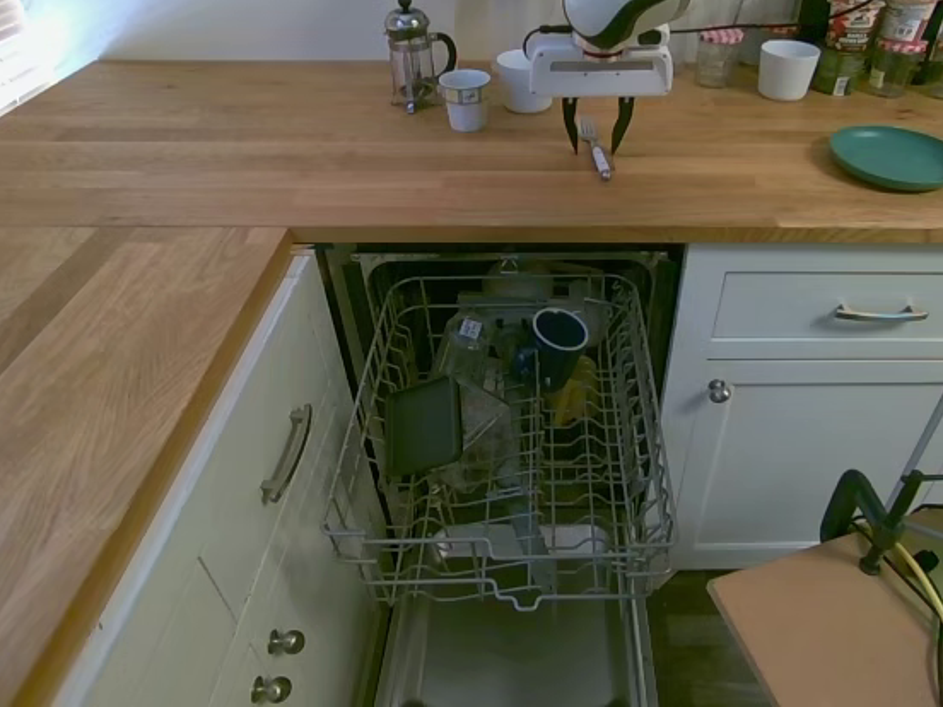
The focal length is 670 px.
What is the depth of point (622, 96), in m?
0.957
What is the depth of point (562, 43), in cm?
90.2
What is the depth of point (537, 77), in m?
0.930
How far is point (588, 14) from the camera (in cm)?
72.7
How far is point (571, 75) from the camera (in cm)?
92.8
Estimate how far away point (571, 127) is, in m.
0.992
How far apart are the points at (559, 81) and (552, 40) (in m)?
0.055
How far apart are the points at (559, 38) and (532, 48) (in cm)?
3.9
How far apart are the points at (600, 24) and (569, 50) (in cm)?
18.0
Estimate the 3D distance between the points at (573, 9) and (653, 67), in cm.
21.6
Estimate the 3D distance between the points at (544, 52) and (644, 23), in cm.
19.3
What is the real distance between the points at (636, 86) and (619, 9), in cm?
23.8
